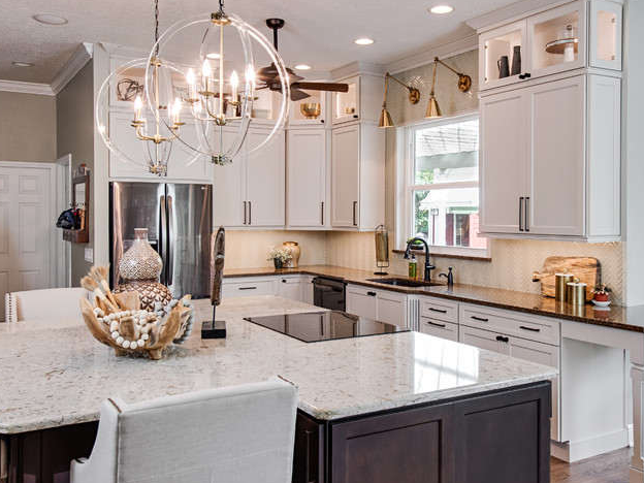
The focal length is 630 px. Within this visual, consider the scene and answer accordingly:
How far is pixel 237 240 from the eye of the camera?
6508 millimetres

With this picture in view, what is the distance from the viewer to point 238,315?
3.29m

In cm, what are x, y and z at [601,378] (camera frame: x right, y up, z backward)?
(172, -84, -382)

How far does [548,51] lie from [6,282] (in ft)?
19.2

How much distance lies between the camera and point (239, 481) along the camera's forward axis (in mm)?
1650

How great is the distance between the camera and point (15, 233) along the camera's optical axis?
6.86 metres

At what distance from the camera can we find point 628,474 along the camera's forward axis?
3.50 meters

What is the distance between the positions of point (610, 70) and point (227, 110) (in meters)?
2.55

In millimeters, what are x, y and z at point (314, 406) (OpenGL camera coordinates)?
(-20, -458, -1767)

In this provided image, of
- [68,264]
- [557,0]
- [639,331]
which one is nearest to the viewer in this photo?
[639,331]

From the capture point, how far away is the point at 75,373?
7.11 feet

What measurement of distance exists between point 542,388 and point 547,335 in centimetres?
157

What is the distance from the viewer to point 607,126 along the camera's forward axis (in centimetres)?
370

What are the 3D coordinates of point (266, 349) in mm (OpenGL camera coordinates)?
(-215, -423, -2498)

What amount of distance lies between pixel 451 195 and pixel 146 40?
277cm

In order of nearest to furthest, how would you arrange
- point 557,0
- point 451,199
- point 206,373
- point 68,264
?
point 206,373
point 557,0
point 451,199
point 68,264

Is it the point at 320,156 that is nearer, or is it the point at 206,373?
the point at 206,373

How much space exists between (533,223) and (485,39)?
4.39ft

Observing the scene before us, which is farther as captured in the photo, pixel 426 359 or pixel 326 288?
pixel 326 288

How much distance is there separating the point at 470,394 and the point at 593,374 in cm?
215

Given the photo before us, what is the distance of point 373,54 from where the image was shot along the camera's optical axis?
5349 mm

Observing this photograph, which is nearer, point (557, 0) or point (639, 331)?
point (639, 331)

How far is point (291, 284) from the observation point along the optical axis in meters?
6.18
